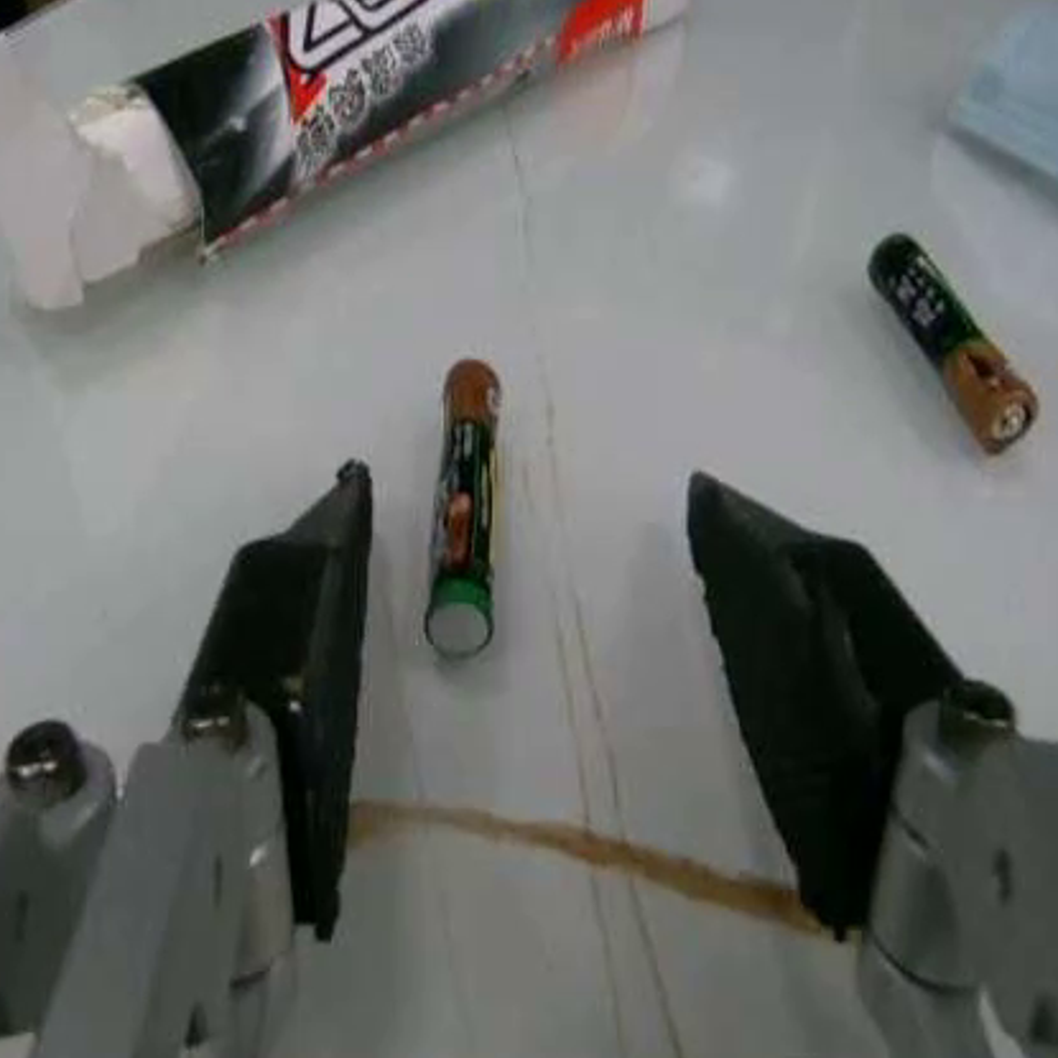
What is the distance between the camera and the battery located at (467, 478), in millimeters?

The camera is 129 millimeters from the battery located at (467, 478).

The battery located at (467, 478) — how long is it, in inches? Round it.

2 inches, roughly.

